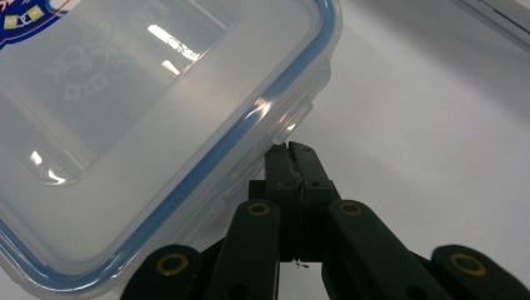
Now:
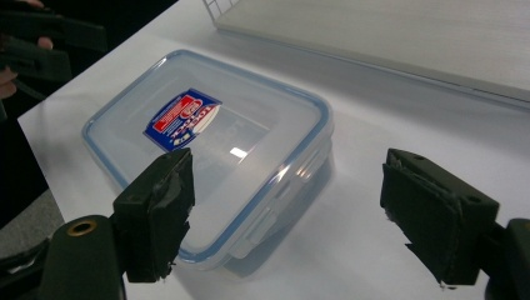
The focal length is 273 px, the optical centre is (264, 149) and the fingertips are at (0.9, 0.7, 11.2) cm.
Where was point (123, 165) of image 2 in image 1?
out of view
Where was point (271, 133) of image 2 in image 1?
[231, 36]
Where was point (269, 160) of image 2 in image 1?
[232, 86]
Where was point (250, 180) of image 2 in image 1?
[197, 118]
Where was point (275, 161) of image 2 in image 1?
[245, 89]
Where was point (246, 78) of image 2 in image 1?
out of view
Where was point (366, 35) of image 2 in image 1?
out of view
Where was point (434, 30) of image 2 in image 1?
out of view
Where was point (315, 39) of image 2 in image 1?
out of view
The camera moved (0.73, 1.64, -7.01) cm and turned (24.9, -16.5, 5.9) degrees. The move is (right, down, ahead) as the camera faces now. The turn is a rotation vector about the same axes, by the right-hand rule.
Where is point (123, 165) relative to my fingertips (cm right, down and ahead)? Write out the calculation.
Same point in image 1: out of view, so can't triangulate
Estimated depth ≈ 18.9 cm
Right of the camera = (x − centre x) × depth ÷ focal length = (123 − 264) × 18.9 ÷ 273 = -9.8 cm
Down from the camera = (y − centre y) × depth ÷ focal length = (165 − 149) × 18.9 ÷ 273 = 1.1 cm
Offset = (right, down, depth) − fingertips = (-9.8, 1.1, 18.9) − (0.9, 0.7, 11.2) = (-10.7, 0.4, 7.7) cm
Is that point where the fingertips would close? no
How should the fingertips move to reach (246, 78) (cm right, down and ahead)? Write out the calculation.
Same point in image 1: out of view, so can't triangulate
Estimated depth ≈ 20.0 cm
Right of the camera = (x − centre x) × depth ÷ focal length = (246 − 264) × 20.0 ÷ 273 = -1.3 cm
Down from the camera = (y − centre y) × depth ÷ focal length = (78 − 149) × 20.0 ÷ 273 = -5.2 cm
Offset = (right, down, depth) − fingertips = (-1.3, -5.2, 20.0) − (0.9, 0.7, 11.2) = (-2.2, -5.9, 8.8) cm
Is that point where the fingertips would close? no
